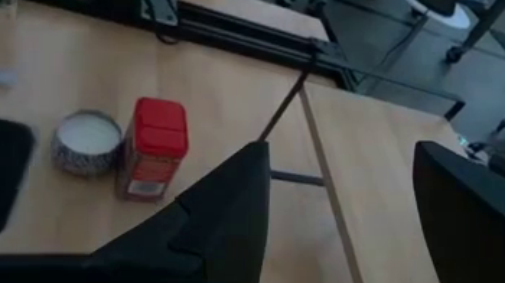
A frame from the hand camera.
How far is the lid located at (160, 129) from the end of the gripper fingers? No need to be exact.

The lid located at (160, 129) sits 34 cm from the gripper's fingertips.

